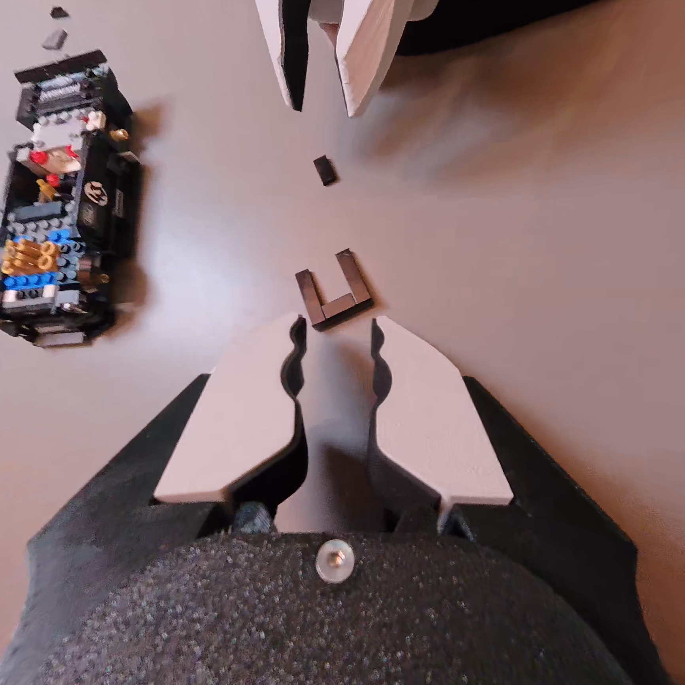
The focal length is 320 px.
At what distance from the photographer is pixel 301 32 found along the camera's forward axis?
0.444ft

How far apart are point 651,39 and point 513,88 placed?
0.066 metres

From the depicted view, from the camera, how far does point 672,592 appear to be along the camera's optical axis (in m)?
0.115

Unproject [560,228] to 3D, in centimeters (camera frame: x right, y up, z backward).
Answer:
(10.1, 5.3, -14.8)

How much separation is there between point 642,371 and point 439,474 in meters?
0.122

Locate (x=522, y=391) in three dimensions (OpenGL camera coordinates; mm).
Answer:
(78, -21, -138)

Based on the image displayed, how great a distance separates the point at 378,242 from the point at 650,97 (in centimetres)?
14.4

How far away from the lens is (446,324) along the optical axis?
149 millimetres

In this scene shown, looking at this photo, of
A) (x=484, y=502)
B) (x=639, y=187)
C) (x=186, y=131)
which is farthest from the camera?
(x=186, y=131)

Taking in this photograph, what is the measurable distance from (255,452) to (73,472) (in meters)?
0.166

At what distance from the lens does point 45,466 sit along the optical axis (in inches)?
6.82

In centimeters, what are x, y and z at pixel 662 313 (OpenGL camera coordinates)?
(13.4, 1.2, -13.3)

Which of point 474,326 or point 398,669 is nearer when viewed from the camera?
point 398,669

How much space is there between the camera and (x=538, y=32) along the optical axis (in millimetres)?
170

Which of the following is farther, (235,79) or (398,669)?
(235,79)

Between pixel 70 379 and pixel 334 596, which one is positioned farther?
pixel 70 379

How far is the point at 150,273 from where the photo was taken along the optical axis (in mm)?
187

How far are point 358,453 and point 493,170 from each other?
0.506 ft

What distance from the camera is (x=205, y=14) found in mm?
222

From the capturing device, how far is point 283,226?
0.580ft

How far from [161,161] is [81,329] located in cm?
11.5

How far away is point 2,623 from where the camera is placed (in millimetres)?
159

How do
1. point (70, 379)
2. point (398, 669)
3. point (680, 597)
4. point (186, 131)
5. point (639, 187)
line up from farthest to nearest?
point (186, 131) → point (70, 379) → point (639, 187) → point (680, 597) → point (398, 669)
